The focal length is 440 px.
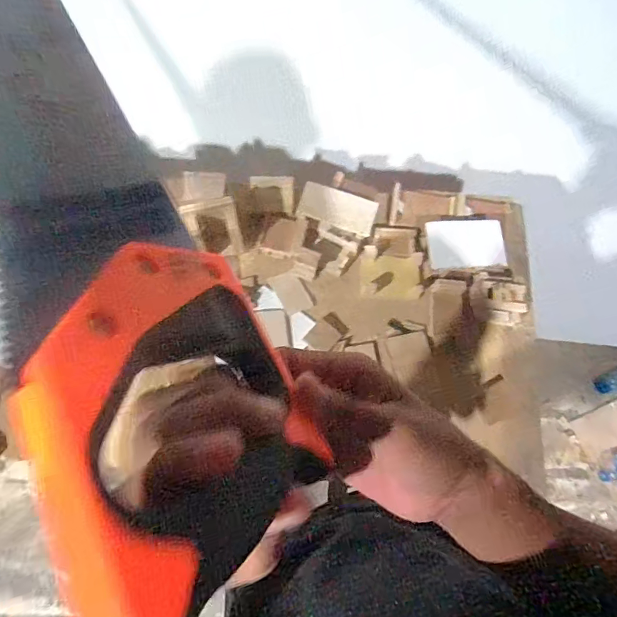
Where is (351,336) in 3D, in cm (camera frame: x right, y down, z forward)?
(7.6, 4.8, 77.8)

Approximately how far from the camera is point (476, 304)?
0.766 metres

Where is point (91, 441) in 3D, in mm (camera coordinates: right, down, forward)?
(-61, 37, 127)

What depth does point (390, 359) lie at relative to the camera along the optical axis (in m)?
0.755

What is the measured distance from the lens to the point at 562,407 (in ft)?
4.754

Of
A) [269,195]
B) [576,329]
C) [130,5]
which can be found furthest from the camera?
[576,329]

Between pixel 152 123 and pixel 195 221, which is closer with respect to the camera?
pixel 195 221

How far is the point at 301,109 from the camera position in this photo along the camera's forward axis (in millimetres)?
1103

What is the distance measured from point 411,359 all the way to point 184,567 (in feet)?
2.160

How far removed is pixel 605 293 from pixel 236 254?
1218mm

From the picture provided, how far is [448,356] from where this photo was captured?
0.763 metres

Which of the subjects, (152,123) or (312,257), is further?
(152,123)

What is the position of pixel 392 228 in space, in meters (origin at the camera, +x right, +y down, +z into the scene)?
(0.155, -0.148, 0.815)

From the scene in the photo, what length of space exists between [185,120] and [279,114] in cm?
24.5

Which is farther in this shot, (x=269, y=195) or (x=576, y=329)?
(x=576, y=329)

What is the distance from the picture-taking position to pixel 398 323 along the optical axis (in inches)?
30.87

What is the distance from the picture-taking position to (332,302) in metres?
0.789

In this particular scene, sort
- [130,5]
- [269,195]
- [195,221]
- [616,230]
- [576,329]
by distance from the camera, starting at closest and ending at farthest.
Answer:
[195,221] → [269,195] → [130,5] → [616,230] → [576,329]

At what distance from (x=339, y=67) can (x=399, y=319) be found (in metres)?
0.669

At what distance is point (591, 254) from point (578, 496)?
0.750 m

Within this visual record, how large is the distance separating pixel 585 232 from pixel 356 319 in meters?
0.937

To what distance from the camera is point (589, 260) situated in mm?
1353

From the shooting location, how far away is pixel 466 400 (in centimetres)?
74.3
